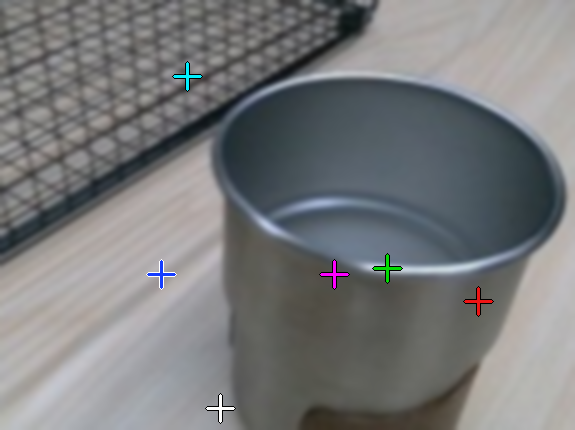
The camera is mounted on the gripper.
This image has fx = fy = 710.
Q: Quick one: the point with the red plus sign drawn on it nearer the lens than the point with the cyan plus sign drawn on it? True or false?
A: true
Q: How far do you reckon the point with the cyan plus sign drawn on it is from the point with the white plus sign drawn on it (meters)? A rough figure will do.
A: 0.20m
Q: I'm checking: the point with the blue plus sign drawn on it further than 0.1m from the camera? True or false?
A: true
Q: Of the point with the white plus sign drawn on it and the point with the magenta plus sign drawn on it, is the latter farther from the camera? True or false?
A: false
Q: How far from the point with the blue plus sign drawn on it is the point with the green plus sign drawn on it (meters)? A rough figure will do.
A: 0.13m
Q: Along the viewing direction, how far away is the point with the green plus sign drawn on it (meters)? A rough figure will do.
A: 0.13m
